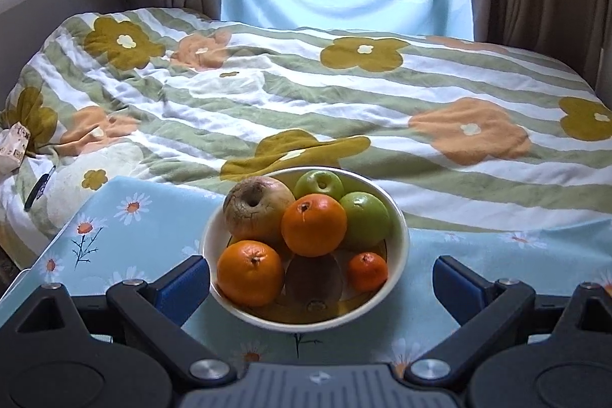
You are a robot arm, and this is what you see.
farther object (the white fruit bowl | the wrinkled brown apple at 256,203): The wrinkled brown apple
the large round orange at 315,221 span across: 56 mm
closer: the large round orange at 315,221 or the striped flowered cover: The large round orange
